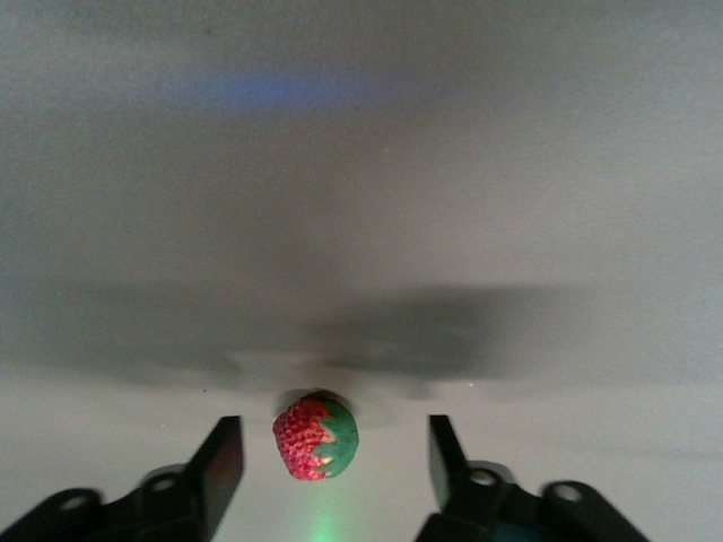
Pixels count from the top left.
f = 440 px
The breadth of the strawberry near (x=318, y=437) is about 32 millimeters.
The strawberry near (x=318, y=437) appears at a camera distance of 169 millimeters.
